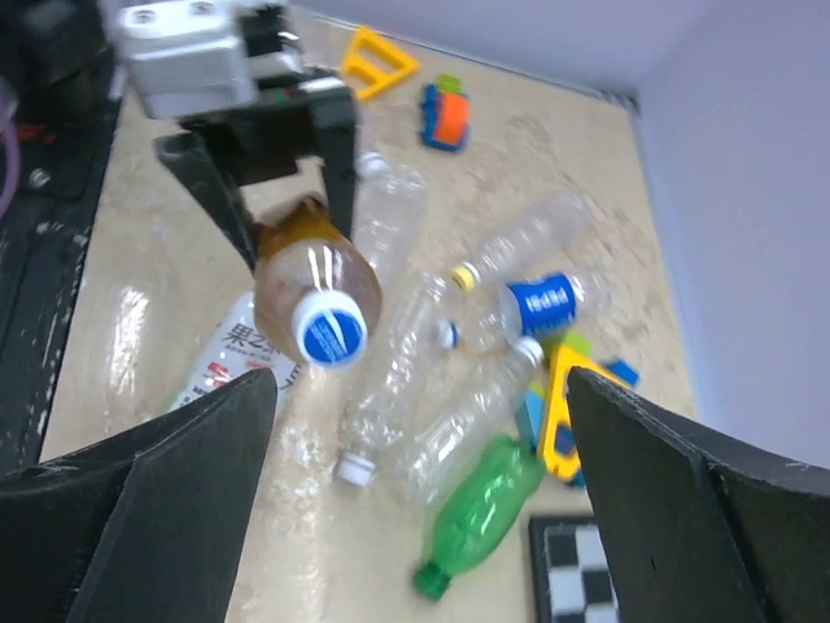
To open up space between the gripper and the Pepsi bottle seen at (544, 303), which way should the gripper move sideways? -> Left.
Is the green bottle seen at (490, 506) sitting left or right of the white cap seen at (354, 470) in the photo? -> Right.
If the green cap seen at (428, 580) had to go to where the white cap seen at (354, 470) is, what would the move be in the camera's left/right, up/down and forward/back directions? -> Left: 2.6 inches, up: 3.7 inches, forward: 0.4 inches.
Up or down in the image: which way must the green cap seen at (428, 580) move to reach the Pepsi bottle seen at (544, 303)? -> Up.
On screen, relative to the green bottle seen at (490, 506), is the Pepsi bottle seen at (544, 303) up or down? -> Up.
